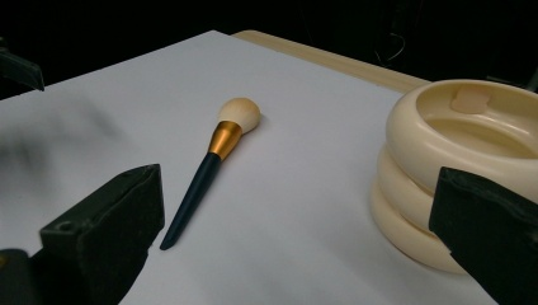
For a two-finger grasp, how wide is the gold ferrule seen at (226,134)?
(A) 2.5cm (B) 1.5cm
(A)
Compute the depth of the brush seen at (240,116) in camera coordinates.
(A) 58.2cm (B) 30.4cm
(B)
